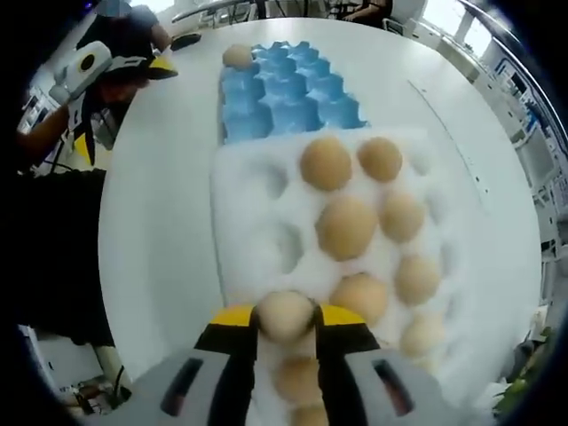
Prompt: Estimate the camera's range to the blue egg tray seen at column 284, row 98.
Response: Approximately 17.0 cm

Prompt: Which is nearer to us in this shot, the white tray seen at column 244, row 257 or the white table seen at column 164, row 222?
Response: The white tray

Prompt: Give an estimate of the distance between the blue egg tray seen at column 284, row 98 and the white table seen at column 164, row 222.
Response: Approximately 18.2 cm

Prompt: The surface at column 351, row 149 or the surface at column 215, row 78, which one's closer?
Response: The surface at column 351, row 149

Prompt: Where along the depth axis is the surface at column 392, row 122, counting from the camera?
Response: Approximately 20.1 cm

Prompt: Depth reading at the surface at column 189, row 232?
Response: Approximately 16.3 cm

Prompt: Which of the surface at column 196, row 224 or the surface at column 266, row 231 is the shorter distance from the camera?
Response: The surface at column 266, row 231

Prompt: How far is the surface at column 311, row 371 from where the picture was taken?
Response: Approximately 9.5 cm

